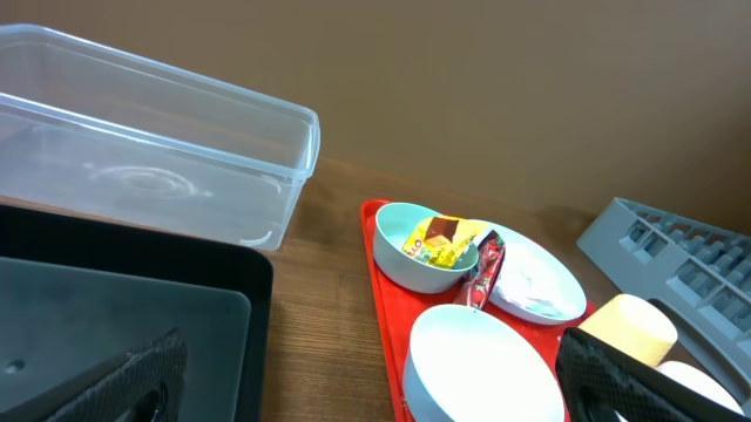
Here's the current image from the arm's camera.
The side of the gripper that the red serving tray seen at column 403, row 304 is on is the right.
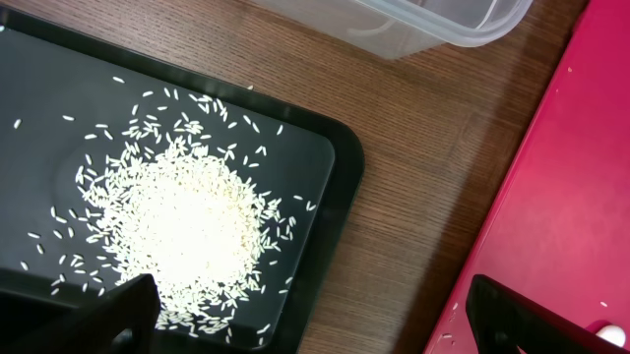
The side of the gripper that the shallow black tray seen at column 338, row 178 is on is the right.
